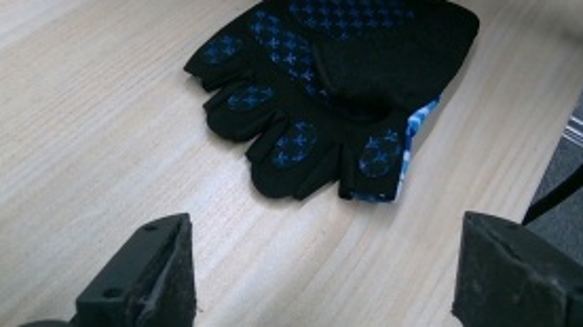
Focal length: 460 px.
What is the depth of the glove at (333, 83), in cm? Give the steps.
Physical size ≈ 8.6 cm
Edge pixels: (222, 28), (419, 125)
Size in pixels = sqrt((419 - 222)^2 + (125 - 28)^2) = 220 px
Distance from the camera = focal length * physical size / size in pixels = 460 * 8.6 / 220 = 18.0 cm
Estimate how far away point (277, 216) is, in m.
0.153
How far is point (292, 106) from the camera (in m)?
0.168
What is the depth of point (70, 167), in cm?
14.9
